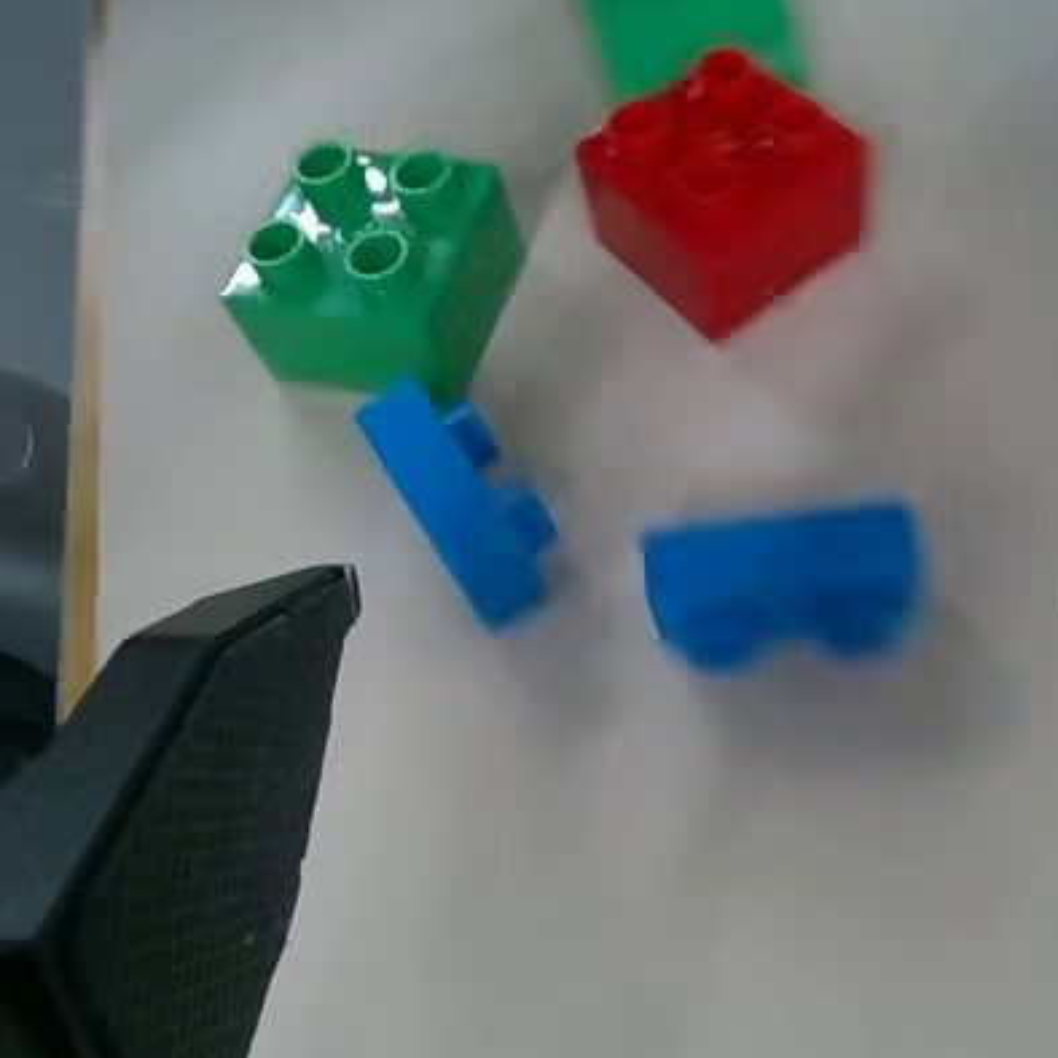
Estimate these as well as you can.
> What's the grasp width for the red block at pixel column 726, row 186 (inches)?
1.6 inches
